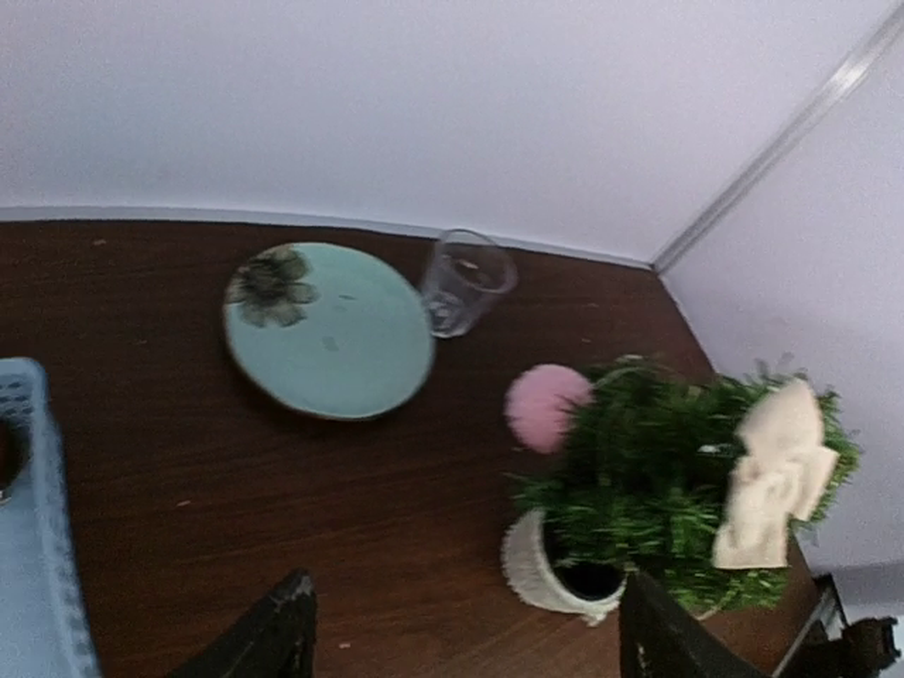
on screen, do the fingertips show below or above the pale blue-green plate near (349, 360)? below
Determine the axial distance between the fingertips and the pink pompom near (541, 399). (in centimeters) 21.2
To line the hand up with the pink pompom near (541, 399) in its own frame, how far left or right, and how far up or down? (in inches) right: 1.9; down: 2.8
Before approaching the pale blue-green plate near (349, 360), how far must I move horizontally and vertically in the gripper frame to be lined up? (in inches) left: 4.2; down: 3.5
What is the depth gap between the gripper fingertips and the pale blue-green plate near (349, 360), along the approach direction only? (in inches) 12.3
